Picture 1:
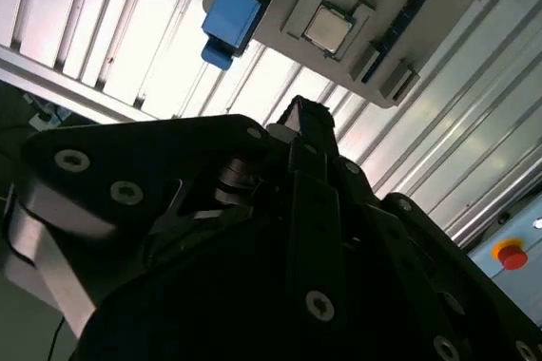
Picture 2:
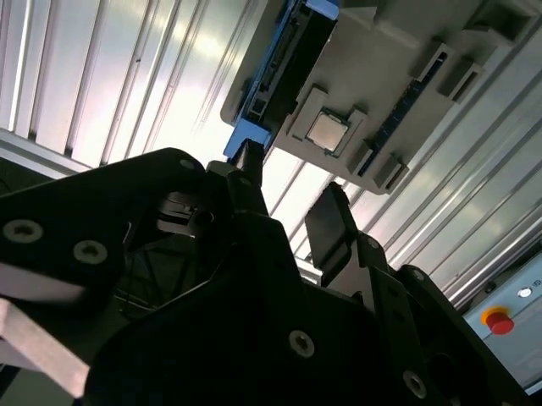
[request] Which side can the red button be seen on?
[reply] right
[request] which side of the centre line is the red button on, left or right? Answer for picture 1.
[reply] right
